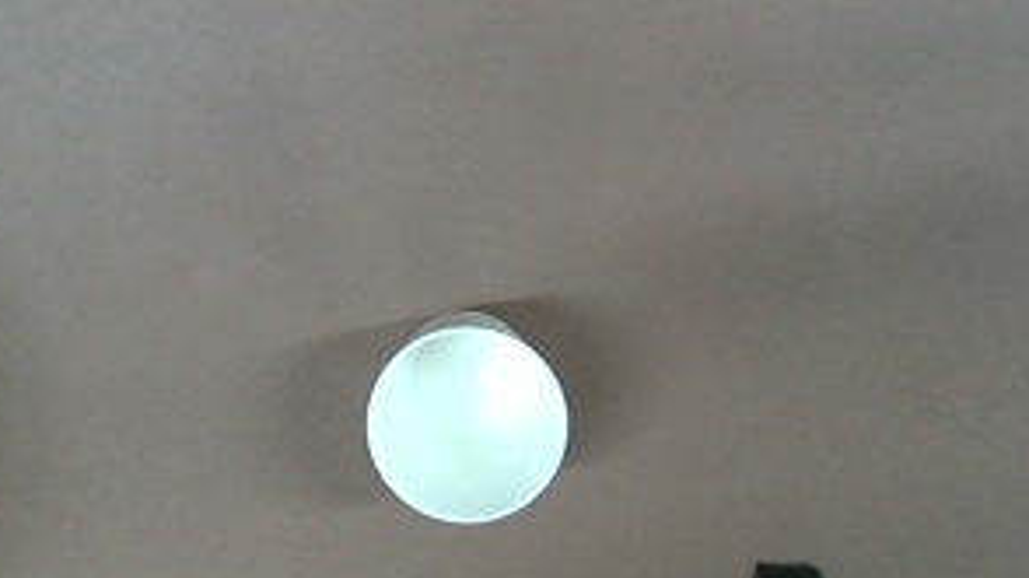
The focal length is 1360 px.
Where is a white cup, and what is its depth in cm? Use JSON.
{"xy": [467, 408], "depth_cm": 54.0}
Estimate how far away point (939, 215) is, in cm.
59.9
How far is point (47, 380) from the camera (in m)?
0.607
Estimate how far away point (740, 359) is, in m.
0.604
